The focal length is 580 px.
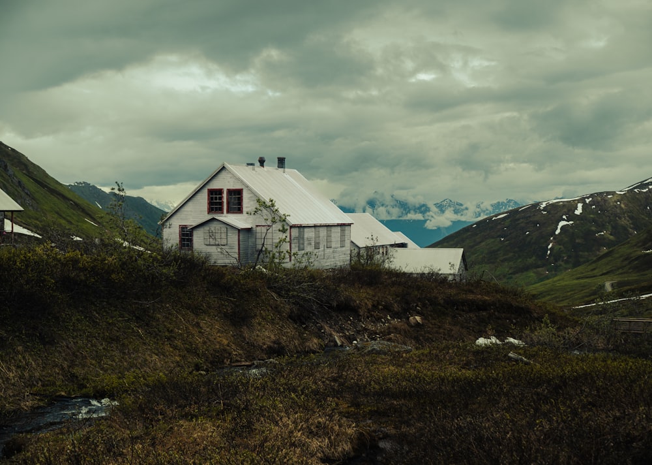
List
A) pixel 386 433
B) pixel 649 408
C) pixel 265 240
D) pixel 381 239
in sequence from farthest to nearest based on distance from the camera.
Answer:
pixel 381 239, pixel 265 240, pixel 386 433, pixel 649 408

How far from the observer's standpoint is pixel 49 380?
15.3 m

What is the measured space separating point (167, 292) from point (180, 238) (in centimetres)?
1995

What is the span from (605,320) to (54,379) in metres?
22.1

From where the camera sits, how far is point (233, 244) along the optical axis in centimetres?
3903

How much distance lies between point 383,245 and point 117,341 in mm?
46051

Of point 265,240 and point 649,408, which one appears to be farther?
point 265,240

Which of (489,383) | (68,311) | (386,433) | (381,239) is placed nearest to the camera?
(386,433)

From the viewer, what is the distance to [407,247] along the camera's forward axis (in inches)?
2648

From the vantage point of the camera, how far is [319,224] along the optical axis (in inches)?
1672

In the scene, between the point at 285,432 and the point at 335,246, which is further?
the point at 335,246

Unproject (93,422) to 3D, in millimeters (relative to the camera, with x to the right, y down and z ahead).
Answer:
(-4686, 3832, 11594)

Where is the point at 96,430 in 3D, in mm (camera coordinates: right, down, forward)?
(-4034, 3462, 10094)

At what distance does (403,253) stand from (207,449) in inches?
2056

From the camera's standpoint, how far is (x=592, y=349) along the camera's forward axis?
823 inches

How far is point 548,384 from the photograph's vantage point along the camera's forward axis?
1146 centimetres

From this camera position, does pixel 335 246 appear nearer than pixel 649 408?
No

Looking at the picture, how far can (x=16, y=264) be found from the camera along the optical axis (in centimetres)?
1817

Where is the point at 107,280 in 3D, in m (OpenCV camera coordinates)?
(-7.89, 1.73, 20.73)

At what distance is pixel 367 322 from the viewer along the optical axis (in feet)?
95.3

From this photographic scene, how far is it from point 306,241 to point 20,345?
1042 inches

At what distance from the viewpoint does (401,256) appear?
194 ft

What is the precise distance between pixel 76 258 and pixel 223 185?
69.5 feet
